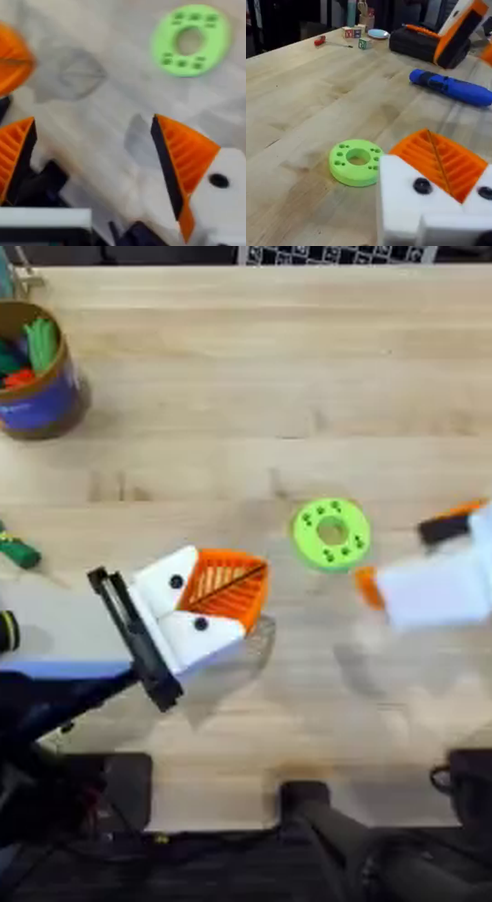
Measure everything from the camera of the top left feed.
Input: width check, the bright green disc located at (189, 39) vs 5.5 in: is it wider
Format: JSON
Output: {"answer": false}
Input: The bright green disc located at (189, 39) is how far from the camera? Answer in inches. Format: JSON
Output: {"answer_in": 13.4}
